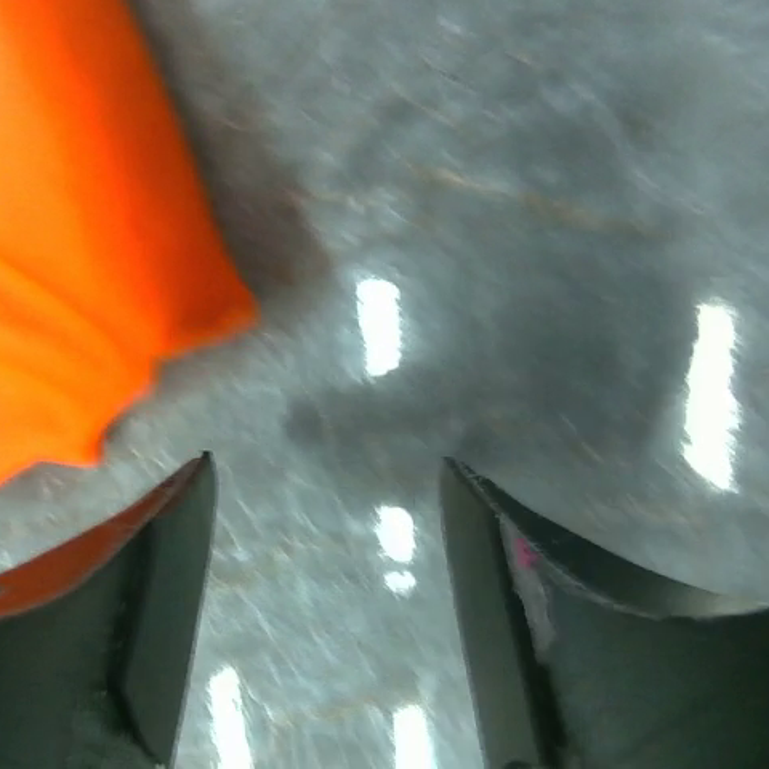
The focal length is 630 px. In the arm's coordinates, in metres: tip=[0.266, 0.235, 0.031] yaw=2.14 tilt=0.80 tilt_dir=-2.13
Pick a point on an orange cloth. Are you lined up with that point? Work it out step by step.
Orange cloth: at (23, 244)
Spot straight below the gripper: (356, 454)
Error right in the picture: about -0.081 m
Error up in the picture: about 0.055 m
Picture right, in the arm's axes = (cos(yaw), sin(yaw)) = (cos(2.14), sin(2.14)) = (-0.539, 0.842)
Picture up, in the arm's axes = (-sin(yaw), cos(yaw)) = (-0.842, -0.539)
Move = error right * picture right + error up * picture up = -0.081 * (-0.539, 0.842) + 0.055 * (-0.842, -0.539) = (-0.003, -0.098) m
Goal = tip + move = (0.266, 0.235) + (-0.003, -0.098) = (0.263, 0.137) m
Length of the move = sqrt((-0.003)^2 + (-0.098)^2) = 0.098 m
Lined up (within 0.02 m)? 0.098 >= 0.02, so no
